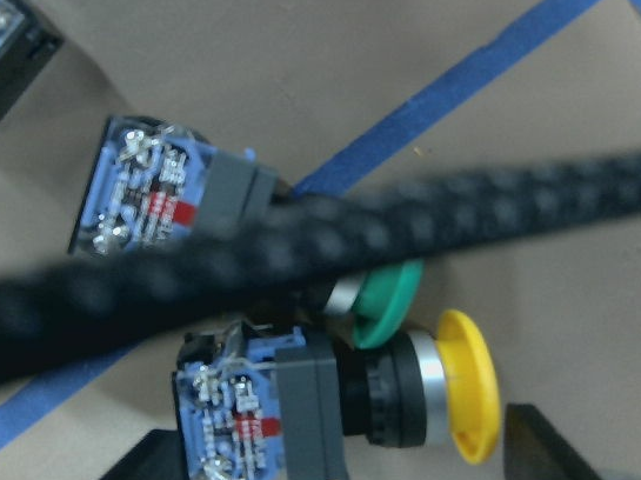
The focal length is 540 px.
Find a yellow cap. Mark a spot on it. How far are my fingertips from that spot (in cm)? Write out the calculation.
Where the fingertips would meet: pixel (333, 418), depth: about 16.0 cm
Yellow cap: pixel (465, 353), depth: about 13.4 cm
Ahead = object depth - fingertip depth = 13.4 - 16.0 = -2.6 cm
Right of the fingertips: about 3.1 cm
Down from the fingertips: about -2.6 cm
Distance = sqrt(ahead^2 + right^2 + down^2) = sqrt((-2.6)^2 + 3.1^2 + (-2.6)^2) = 4.8 cm
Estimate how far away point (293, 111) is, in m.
0.151
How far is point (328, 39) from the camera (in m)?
0.149
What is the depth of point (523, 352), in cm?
16.8
